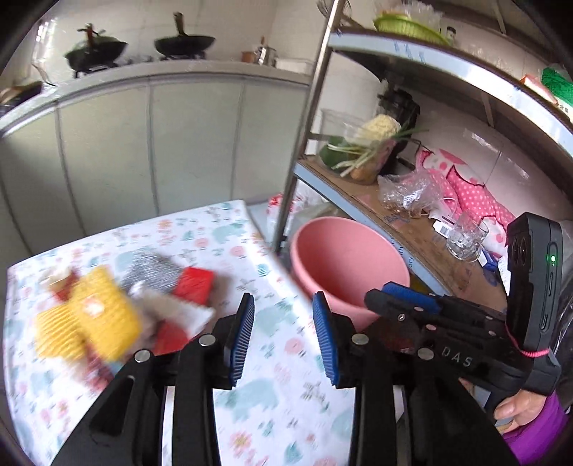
So how far away from us is the surface at [451, 150] in this picture, in mm? 529
How far is the surface at [206, 182] from the surface at [160, 274], in mm? 826
what's the real distance the floral tablecloth at [287, 376] to the surface at [295, 219]
Use mm. 528
From where this photo was taken, how far away is the floral tablecloth at [287, 376], in mm? 214
